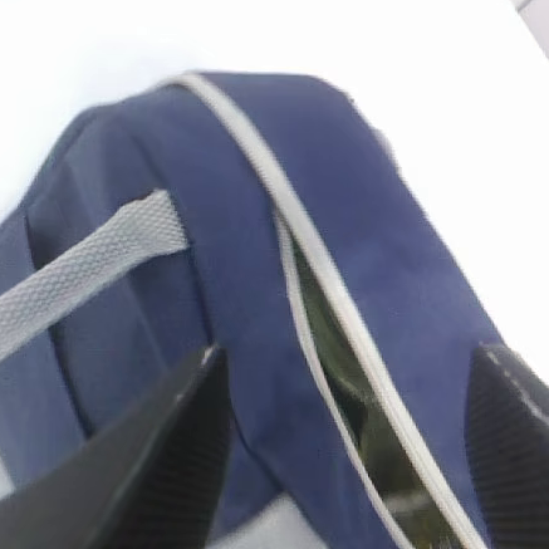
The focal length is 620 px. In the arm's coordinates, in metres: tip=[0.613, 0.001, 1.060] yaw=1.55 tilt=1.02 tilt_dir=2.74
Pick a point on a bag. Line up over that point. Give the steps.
Bag: pixel (200, 274)
Going straight down, the gripper lands at: (70, 521)
Gap right in the picture ≈ -0.015 m, after correcting for the viewing angle (in raw pixels, the point is right of the landing spot)
Gap up in the picture ≈ 0.046 m
Picture right, in the arm's axes = (cos(yaw), sin(yaw)) = (cos(1.55), sin(1.55)) = (0.021, 1.000)
Picture up, in the arm's axes = (-sin(yaw), cos(yaw)) = (-1.000, 0.021)
Move = gap right × picture right + gap up × picture up = -0.015 × (0.021, 1.000) + 0.046 × (-1.000, 0.021) = (-0.046, -0.014) m
Goal = tip + move = (0.613, 0.001) + (-0.046, -0.014) = (0.567, -0.013) m
Length of the move = √((-0.046)² + (-0.014)²) = 0.048 m
Already lined up (within 0.02 m)? 0.048 ≥ 0.02, so no
